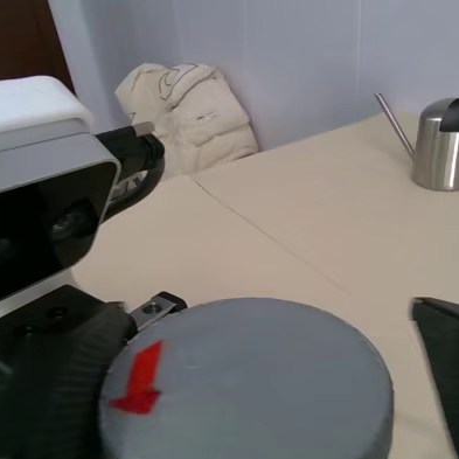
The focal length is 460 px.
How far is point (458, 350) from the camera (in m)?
0.083
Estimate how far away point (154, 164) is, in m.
0.148
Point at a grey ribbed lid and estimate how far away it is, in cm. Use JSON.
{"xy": [251, 410], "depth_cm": 7.0}
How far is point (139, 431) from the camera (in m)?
0.069
